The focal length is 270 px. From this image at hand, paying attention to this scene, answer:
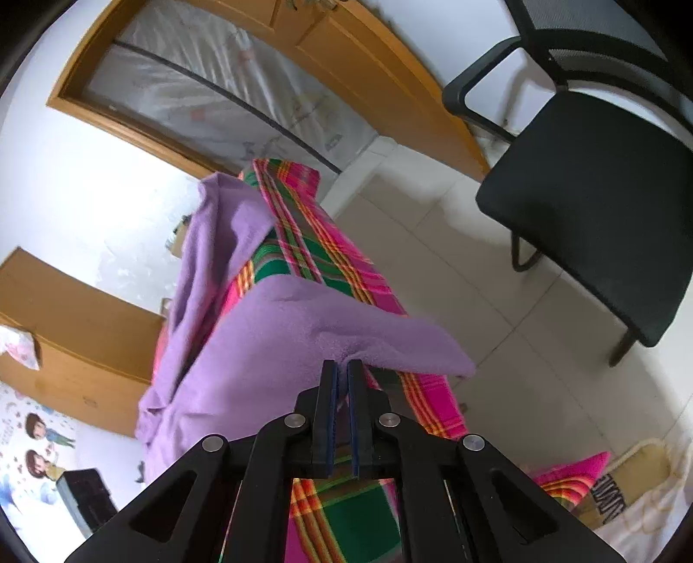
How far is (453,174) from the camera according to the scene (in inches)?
40.38

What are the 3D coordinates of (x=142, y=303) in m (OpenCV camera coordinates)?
(-1.339, 0.039, 1.404)

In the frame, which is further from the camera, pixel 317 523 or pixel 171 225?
pixel 171 225

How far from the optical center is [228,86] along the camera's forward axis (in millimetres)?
1067

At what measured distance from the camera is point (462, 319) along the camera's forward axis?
2.631 feet

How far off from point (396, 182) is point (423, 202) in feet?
0.86

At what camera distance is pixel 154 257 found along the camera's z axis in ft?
4.19

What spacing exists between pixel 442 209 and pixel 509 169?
61.7 centimetres

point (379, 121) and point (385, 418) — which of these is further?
point (379, 121)

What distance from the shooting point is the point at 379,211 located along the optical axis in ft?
4.20

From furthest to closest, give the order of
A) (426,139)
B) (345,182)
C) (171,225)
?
(345,182)
(171,225)
(426,139)

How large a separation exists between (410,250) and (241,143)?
118.5cm

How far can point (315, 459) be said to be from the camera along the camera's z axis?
0.07 meters

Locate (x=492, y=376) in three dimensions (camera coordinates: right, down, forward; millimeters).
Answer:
(426, 227, 667)

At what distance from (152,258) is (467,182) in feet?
5.57

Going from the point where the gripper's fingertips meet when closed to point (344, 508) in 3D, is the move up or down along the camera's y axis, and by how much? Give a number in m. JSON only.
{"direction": "down", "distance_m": 0.072}

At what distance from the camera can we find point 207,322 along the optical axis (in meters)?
0.27

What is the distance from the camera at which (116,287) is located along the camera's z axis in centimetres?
125.0

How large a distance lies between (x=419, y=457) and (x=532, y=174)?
20.96 inches

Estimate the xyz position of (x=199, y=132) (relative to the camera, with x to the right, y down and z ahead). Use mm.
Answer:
(-849, -964, 1172)

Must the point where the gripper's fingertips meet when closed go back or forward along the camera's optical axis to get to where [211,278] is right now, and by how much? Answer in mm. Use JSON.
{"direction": "forward", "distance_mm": 121}

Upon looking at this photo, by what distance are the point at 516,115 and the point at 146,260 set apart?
6.355 ft

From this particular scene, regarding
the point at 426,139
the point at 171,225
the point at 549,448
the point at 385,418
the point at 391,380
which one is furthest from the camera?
the point at 171,225

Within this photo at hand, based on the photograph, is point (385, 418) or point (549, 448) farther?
point (549, 448)

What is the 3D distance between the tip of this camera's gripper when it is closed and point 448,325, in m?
0.78

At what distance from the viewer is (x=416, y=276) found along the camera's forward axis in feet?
3.26

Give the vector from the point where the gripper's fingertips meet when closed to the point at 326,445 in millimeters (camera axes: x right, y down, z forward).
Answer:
(-7, 8, -58)
